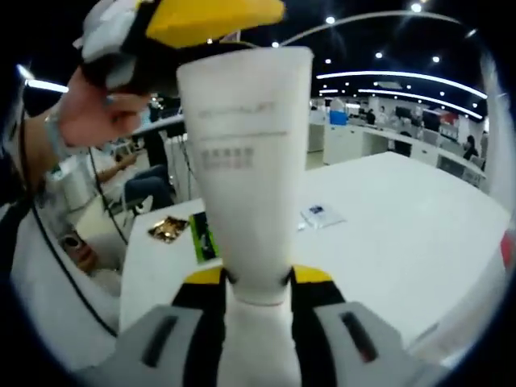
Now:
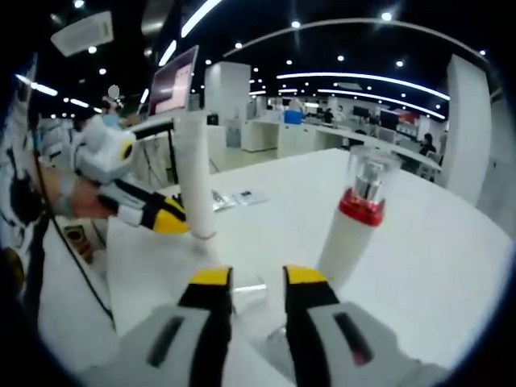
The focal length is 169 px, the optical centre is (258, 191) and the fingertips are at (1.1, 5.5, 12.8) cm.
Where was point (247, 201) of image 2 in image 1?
[322, 221]
